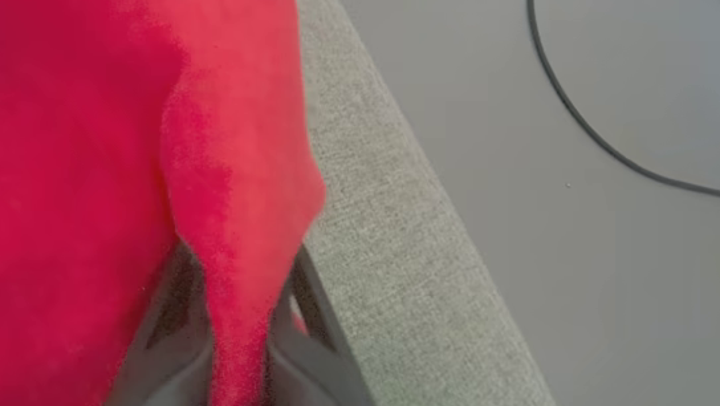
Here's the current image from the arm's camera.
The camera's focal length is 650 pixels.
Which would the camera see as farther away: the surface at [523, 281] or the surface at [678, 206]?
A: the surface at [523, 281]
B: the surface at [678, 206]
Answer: B: the surface at [678, 206]
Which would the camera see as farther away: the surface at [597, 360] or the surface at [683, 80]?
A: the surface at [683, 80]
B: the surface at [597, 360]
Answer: A: the surface at [683, 80]
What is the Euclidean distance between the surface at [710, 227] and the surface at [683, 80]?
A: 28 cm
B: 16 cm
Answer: B: 16 cm
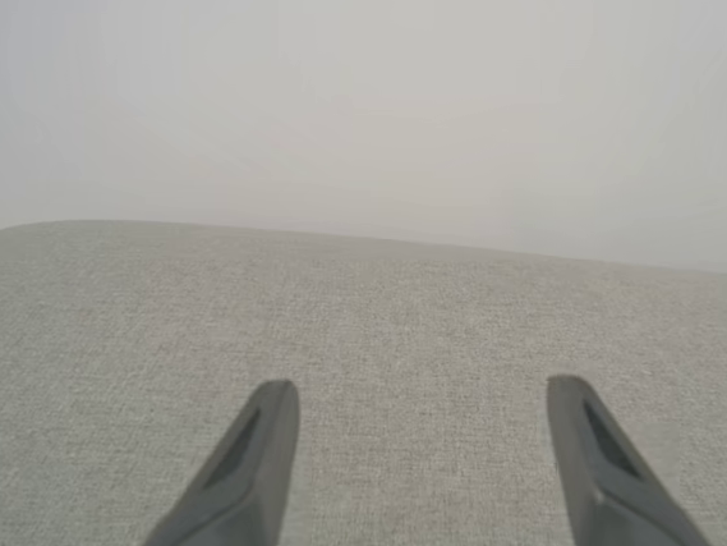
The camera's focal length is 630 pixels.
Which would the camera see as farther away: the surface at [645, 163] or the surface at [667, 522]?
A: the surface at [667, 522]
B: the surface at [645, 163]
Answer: B: the surface at [645, 163]
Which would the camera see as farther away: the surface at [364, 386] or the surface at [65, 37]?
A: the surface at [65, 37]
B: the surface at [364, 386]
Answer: A: the surface at [65, 37]
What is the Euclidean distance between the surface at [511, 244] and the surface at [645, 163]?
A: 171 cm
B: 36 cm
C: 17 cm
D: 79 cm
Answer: C: 17 cm
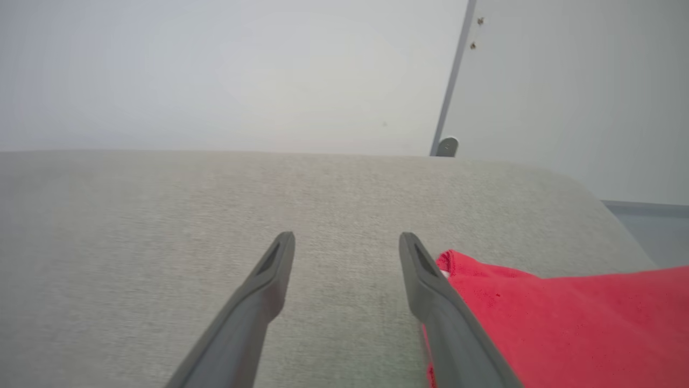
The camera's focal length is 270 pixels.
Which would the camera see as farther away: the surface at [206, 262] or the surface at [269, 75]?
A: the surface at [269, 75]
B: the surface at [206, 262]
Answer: A: the surface at [269, 75]
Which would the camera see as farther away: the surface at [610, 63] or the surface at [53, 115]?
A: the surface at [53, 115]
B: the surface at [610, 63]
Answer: A: the surface at [53, 115]
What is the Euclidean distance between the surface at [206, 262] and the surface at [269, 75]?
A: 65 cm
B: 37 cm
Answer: B: 37 cm
